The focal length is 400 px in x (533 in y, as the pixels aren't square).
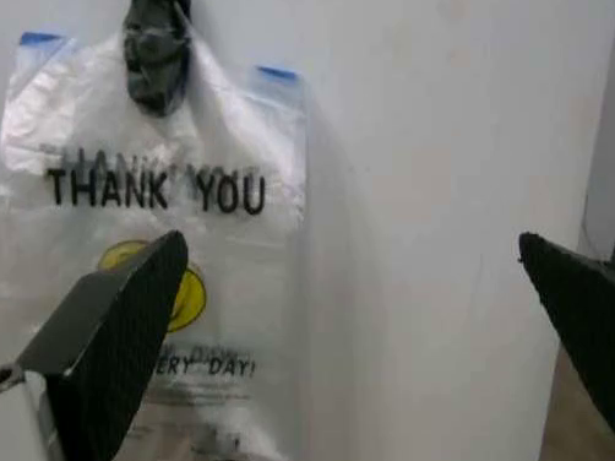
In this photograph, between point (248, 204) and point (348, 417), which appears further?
point (348, 417)

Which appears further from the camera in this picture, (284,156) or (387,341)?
(387,341)

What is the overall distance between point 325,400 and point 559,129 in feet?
1.215

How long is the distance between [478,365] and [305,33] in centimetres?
36.7

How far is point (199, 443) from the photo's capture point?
421 mm

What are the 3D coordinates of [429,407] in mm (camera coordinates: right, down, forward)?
(155, 169, 502)

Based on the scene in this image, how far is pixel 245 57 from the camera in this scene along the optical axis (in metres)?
0.446

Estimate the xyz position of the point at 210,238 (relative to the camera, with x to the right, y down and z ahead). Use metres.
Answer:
(-0.104, 0.006, 0.424)

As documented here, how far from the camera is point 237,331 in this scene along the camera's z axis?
1.401 ft

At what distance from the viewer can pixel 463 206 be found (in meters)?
0.470

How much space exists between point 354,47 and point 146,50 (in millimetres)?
222

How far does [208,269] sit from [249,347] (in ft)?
0.252

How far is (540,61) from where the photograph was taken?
0.450 meters

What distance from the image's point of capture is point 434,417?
50.3 centimetres

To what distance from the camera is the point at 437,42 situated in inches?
17.55

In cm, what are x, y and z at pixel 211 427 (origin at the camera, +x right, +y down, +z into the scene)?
(-10.3, 15.8, 42.2)

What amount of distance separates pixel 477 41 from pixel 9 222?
1.744 feet

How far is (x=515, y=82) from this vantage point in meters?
0.452

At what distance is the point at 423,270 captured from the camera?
479 millimetres

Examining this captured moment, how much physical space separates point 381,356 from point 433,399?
8.0 cm
